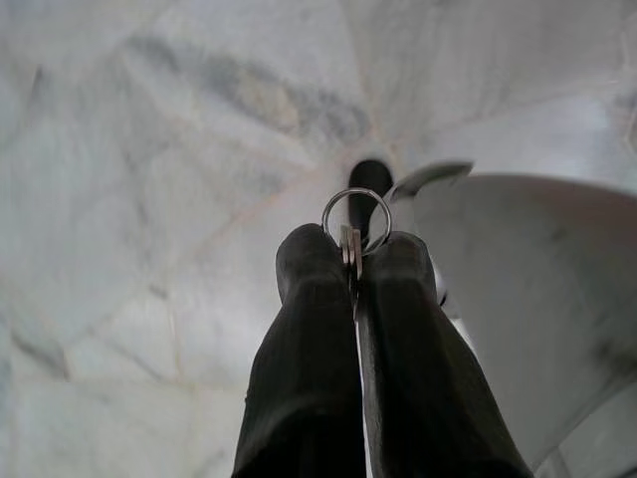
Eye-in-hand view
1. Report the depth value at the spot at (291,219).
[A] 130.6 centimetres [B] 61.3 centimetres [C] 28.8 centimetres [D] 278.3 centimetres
[B]
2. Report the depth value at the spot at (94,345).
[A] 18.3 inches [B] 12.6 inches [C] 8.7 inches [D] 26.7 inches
[D]
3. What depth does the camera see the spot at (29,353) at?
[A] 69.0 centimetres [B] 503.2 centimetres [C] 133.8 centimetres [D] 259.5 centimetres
[A]
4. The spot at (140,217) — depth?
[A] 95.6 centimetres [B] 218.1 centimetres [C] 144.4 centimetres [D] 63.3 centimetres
[D]
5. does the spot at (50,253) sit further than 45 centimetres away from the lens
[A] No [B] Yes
[B]
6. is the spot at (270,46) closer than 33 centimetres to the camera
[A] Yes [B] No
[B]
